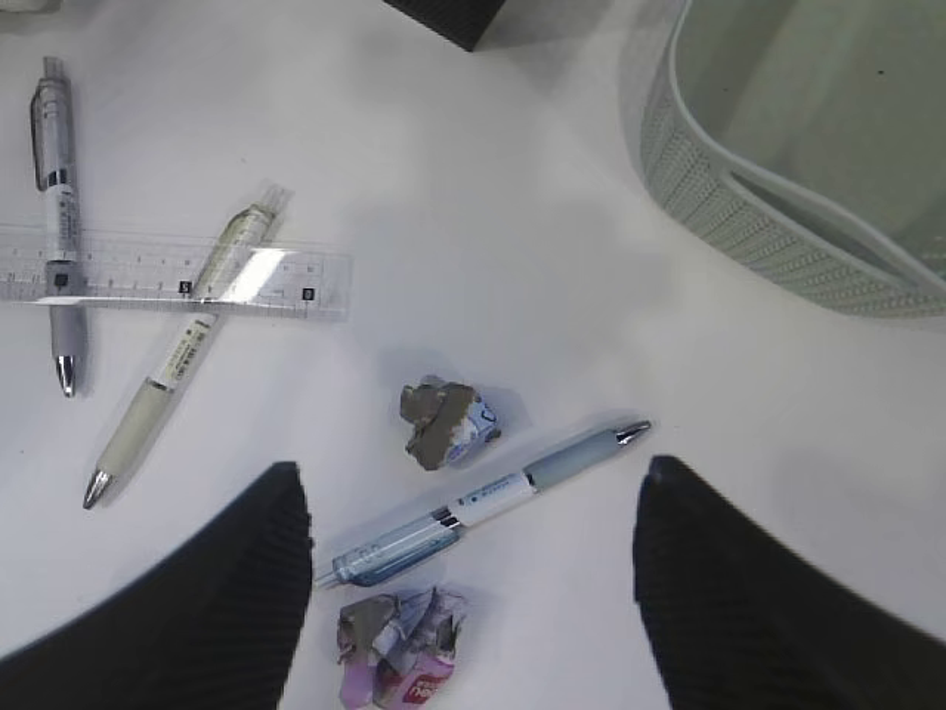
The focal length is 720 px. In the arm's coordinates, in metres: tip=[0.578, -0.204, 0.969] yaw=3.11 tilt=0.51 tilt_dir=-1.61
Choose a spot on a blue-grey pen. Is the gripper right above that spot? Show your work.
Blue-grey pen: pixel (402, 548)
Where the gripper would land: (459, 429)
Error right in the picture ≈ -0.023 m
Error up in the picture ≈ -0.046 m
Picture right, in the arm's axes = (cos(yaw), sin(yaw)) = (cos(3.11), sin(3.11)) = (-1.000, 0.032)
Picture up, in the arm's axes = (-sin(yaw), cos(yaw)) = (-0.032, -1.000)
Move = error right × picture right + error up × picture up = -0.023 × (-1.000, 0.032) + (-0.046) × (-0.032, -1.000) = (0.024, 0.045) m
New position = tip + move = (0.578, -0.204) + (0.024, 0.045) = (0.602, -0.159) m
Distance to move = √(0.024² + 0.045²) = 0.051 m
Lined up (within 0.02 m)? 0.051 ≥ 0.02, so no
